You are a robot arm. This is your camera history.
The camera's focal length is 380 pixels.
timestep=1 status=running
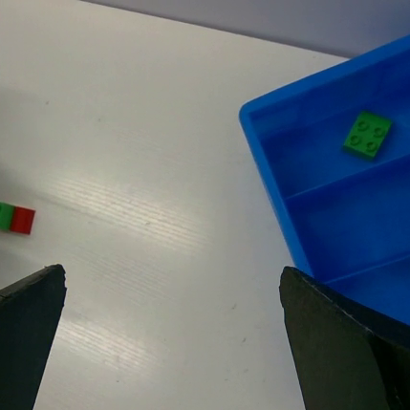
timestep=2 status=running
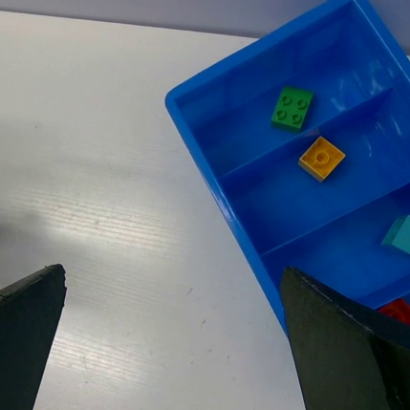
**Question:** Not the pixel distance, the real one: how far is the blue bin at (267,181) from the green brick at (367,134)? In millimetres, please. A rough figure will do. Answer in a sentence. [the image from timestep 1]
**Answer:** distance from the blue bin at (267,181) to the green brick at (367,134) is roughly 128 mm

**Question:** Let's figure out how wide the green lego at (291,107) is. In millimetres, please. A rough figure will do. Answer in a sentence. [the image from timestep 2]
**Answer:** Side to side, the width of the green lego at (291,107) is about 31 mm.

